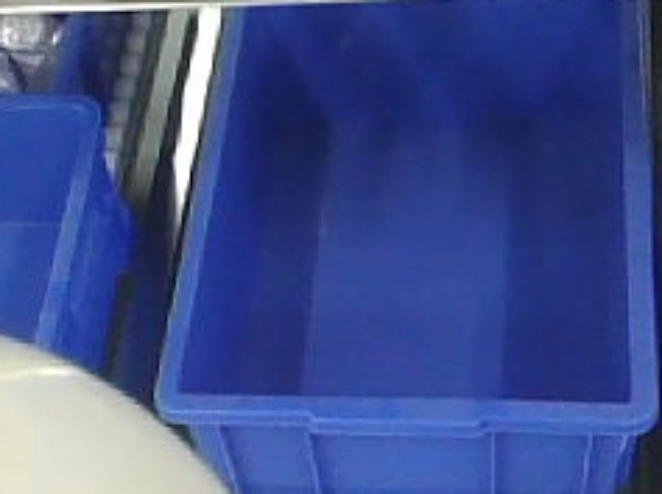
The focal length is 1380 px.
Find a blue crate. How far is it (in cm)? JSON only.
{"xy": [412, 325], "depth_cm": 115.9}
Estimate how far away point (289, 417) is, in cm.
96.4
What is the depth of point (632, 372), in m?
0.93
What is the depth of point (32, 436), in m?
0.11
